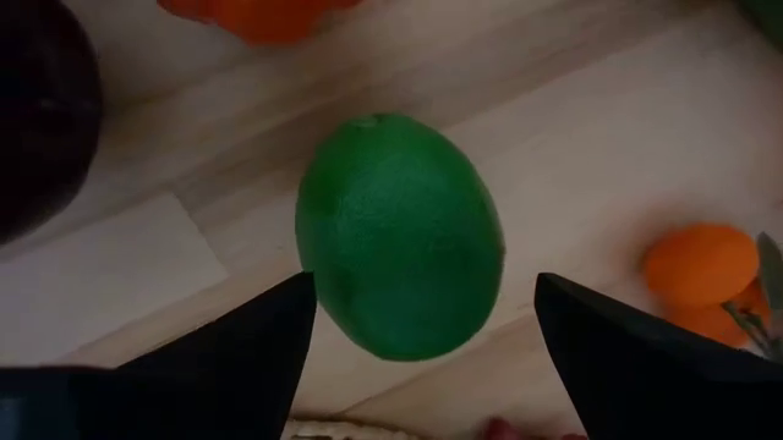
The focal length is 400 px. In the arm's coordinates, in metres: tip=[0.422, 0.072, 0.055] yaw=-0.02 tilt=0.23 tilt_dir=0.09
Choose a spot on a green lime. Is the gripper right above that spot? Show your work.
Green lime: at (398, 238)
Going straight down, the gripper lands at: (426, 285)
Error right in the image ≈ -0.007 m
Error up in the image ≈ 0.014 m
Image right, in the arm's axes = (cos(yaw), sin(yaw)) = (cos(-0.02), sin(-0.02)) = (1.000, -0.020)
Image up, in the arm's axes = (-sin(yaw), cos(yaw)) = (0.020, 1.000)
Move = error right × image right + error up × image up = -0.007 × (1.000, -0.020) + 0.014 × (0.020, 1.000) = (-0.007, 0.014) m
New position = tip + move = (0.422, 0.072) + (-0.007, 0.014) = (0.415, 0.086) m
Length of the move = √((-0.007)² + 0.014²) = 0.016 m
Lined up (within 0.02 m)? 0.016 < 0.02, so yes
